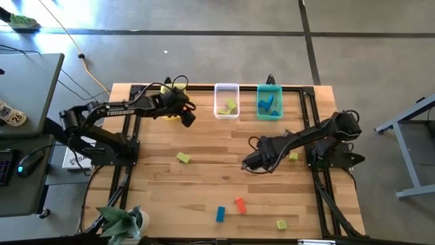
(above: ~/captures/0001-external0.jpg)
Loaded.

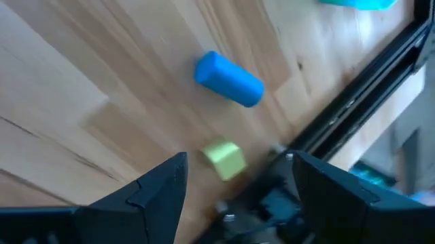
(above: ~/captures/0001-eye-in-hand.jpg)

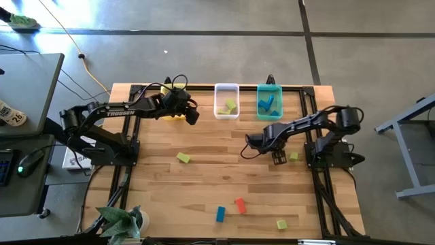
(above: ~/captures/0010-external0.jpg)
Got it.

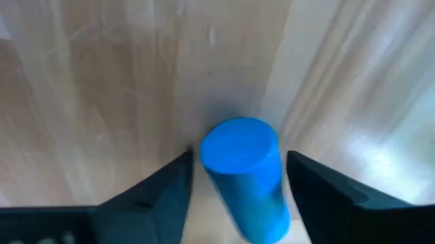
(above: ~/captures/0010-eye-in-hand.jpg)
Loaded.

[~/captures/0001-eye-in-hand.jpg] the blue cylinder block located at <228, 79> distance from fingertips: 9.9 centimetres.
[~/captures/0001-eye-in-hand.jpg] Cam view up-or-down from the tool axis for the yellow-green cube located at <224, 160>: Down.
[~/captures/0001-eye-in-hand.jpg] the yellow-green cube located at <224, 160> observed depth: 22.4 centimetres.
